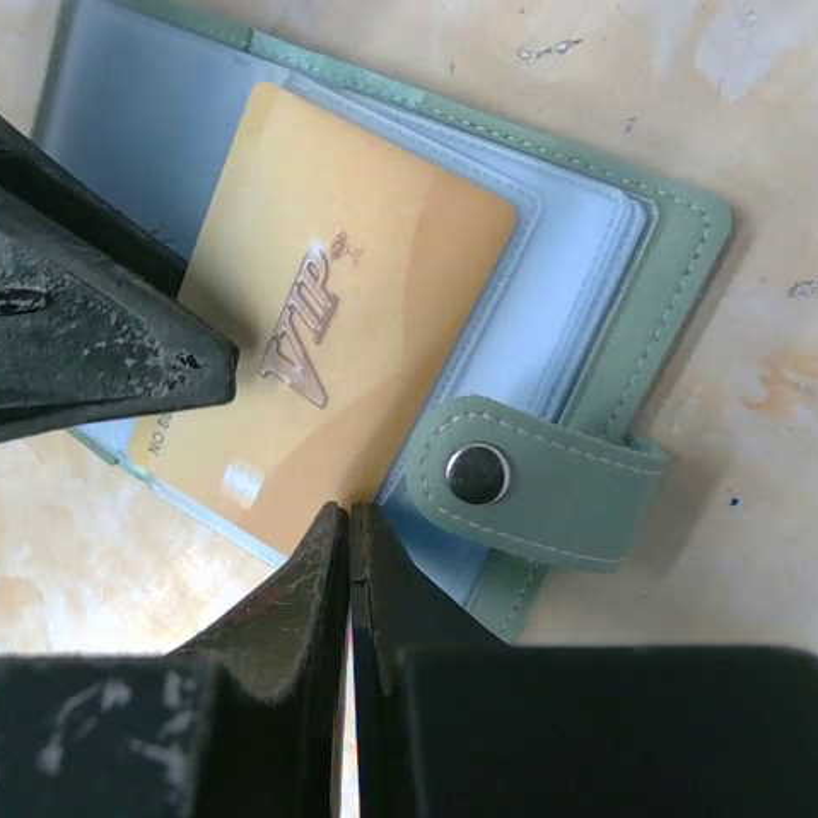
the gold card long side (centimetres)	8
